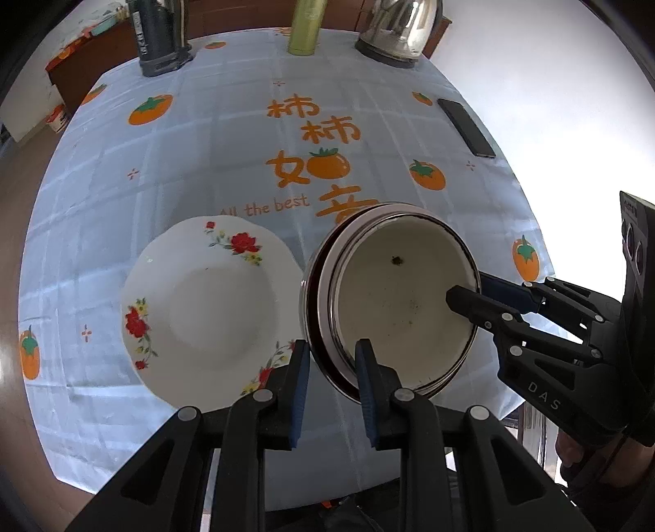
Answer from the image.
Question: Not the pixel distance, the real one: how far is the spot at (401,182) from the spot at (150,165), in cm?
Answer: 35 cm

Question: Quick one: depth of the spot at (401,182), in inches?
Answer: 12 in

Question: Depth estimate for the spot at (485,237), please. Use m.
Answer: 0.32 m

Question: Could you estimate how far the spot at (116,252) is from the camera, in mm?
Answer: 220 mm

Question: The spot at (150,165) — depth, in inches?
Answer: 10 in

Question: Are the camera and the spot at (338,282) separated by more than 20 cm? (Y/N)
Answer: N

